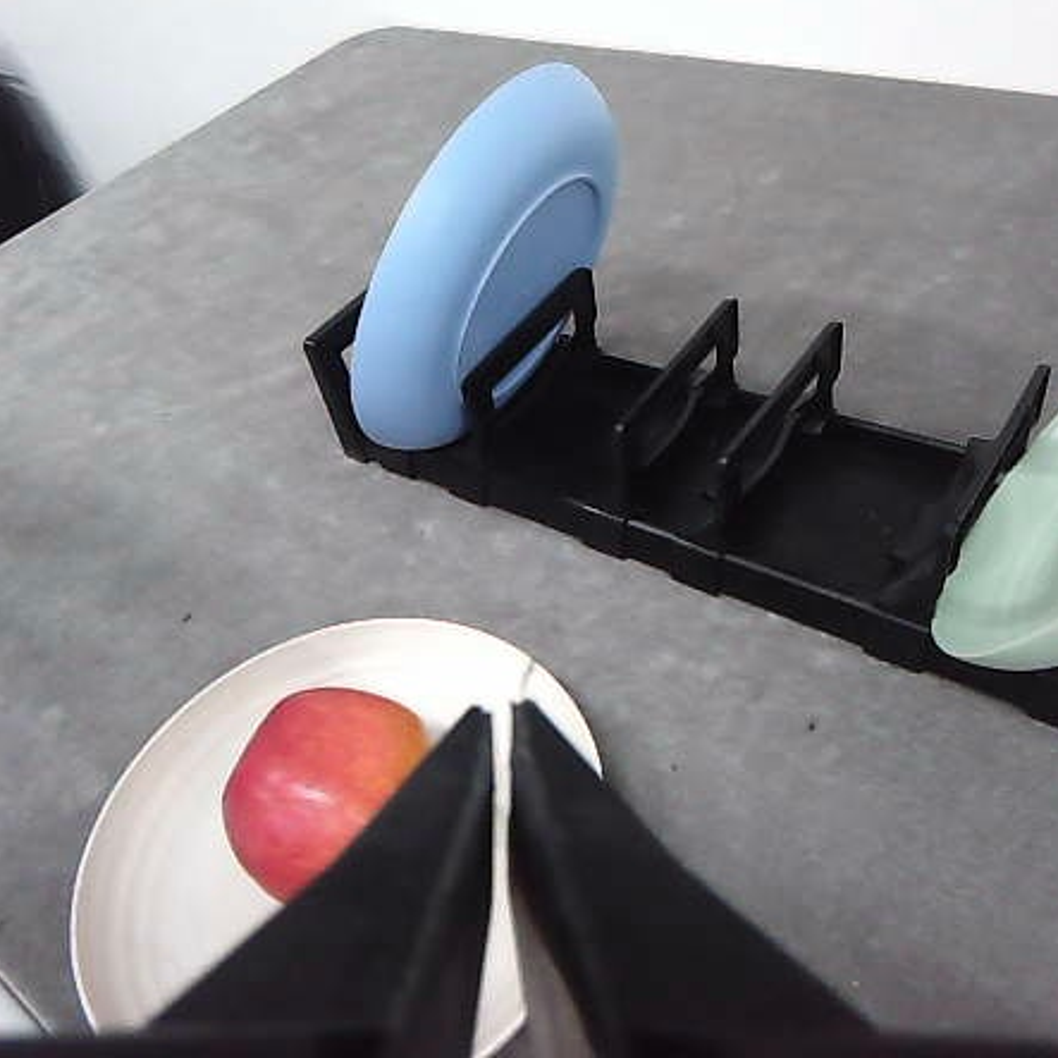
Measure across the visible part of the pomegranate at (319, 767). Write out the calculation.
True span ≈ 7.3 cm
Endpoints: (239, 859), (379, 699)
Span in the image = √((379 - 239)² + (859 - 699)²) = 213 px
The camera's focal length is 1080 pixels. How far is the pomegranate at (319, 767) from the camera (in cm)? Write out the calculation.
Distance = focal length · true span / span in the image = 1080 · 7.3 / 213 = 37.0 cm
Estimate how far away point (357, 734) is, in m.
0.39
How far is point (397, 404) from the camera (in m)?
0.49
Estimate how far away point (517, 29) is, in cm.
98.9
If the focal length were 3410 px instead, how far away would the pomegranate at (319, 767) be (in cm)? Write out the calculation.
Distance = focal length · true span / span in the image = 3410 · 7.3 / 213 = 116.9 cm
